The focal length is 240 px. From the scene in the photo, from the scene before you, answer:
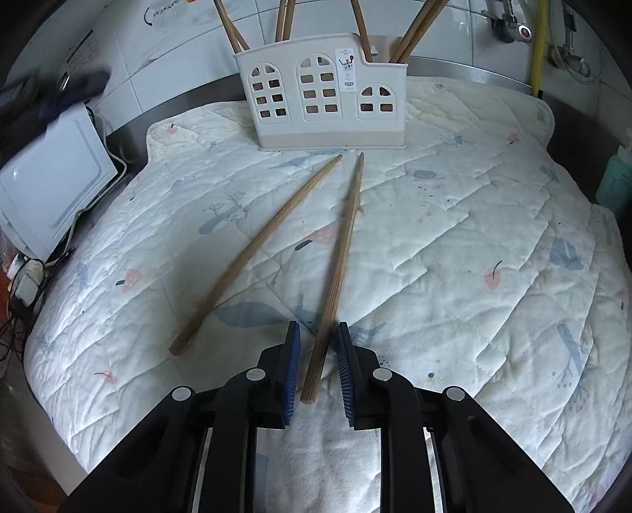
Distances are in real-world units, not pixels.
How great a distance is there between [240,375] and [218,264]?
0.378ft

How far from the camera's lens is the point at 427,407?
0.062 metres

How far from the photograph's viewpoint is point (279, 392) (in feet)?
0.230

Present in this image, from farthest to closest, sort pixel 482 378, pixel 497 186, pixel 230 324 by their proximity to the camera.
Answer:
pixel 497 186, pixel 230 324, pixel 482 378

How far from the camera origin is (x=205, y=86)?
12.26 inches

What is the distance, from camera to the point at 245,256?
0.564ft

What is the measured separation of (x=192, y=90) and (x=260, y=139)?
0.746 feet

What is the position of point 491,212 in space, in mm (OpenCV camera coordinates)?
(152, -49, 167)

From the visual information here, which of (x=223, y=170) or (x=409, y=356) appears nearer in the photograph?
(x=409, y=356)

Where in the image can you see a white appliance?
(47, 186)

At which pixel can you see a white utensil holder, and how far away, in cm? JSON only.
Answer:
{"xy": [330, 91], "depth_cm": 21.1}

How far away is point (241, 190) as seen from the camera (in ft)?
0.768

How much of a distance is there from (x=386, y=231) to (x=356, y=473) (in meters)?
0.151

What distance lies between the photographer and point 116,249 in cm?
21.5

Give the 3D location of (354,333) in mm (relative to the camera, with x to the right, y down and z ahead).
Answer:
(20, 34, 125)

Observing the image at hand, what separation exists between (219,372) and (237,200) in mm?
162

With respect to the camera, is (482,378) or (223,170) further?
(223,170)

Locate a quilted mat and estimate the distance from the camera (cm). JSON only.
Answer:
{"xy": [454, 245], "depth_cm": 15.1}

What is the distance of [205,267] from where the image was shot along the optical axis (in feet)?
0.561

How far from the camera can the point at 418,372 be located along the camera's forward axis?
105 mm
